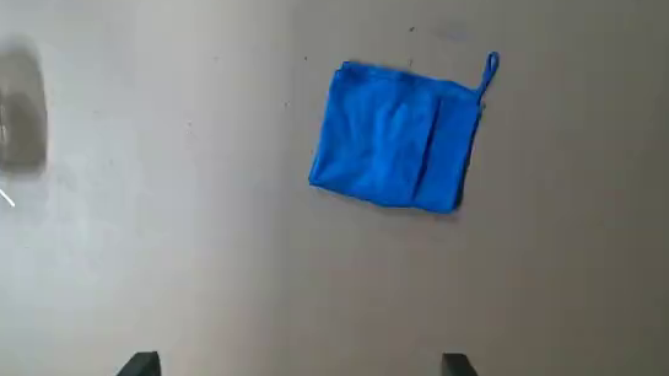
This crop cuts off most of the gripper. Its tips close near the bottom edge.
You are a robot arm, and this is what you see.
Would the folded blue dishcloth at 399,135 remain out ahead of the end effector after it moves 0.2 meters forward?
Yes
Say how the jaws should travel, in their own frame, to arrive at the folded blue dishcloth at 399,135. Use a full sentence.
The fingertips will meet the folded blue dishcloth at 399,135 after a gripper-frame move of 8.5 centimeters to the right, 7.2 centimeters up and 39.3 centimeters forward.
